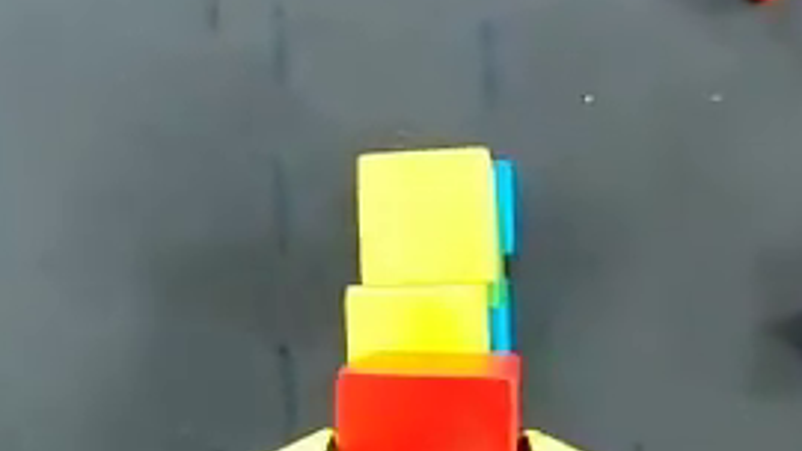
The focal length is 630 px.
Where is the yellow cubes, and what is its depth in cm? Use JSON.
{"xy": [426, 224], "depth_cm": 13.9}
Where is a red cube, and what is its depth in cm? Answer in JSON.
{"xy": [429, 446], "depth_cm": 9.8}
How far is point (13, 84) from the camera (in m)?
0.270
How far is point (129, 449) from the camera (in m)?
0.238
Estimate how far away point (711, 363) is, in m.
0.208
